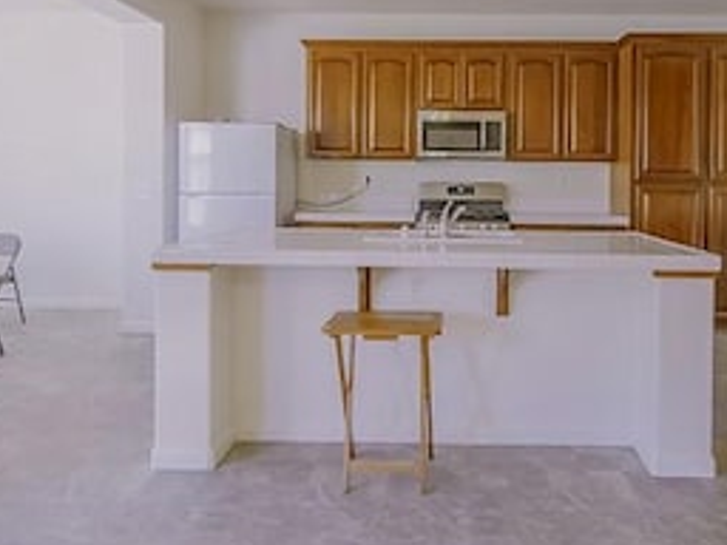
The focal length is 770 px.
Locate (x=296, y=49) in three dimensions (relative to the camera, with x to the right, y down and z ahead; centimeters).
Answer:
(-55, -182, 604)

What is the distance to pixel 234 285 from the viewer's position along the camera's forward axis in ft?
11.1

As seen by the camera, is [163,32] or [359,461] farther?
[163,32]

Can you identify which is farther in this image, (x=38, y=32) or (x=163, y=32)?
(x=38, y=32)

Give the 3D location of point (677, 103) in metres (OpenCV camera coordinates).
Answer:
(2.27, -1.24, 5.51)

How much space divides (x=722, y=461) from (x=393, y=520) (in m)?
1.51

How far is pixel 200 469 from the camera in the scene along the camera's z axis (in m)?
3.15

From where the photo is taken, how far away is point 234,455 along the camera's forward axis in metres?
3.33

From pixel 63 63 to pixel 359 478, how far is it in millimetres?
4870

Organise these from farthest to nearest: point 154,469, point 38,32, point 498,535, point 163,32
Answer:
1. point 38,32
2. point 163,32
3. point 154,469
4. point 498,535

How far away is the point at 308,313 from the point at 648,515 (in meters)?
1.54

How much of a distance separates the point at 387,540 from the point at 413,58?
13.3 feet

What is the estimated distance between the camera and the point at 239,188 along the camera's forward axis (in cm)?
530

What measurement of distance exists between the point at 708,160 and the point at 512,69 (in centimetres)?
155

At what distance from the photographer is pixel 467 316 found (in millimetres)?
3422

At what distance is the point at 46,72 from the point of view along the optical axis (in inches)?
250

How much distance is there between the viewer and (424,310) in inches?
133

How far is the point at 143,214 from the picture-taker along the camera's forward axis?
5566 mm

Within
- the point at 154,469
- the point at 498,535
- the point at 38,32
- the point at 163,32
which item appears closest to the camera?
the point at 498,535

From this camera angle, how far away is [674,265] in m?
3.02

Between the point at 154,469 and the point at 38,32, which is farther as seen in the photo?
the point at 38,32

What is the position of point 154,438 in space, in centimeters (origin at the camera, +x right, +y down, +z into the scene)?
(-89, 69, 331)

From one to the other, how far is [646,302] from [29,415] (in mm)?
2937
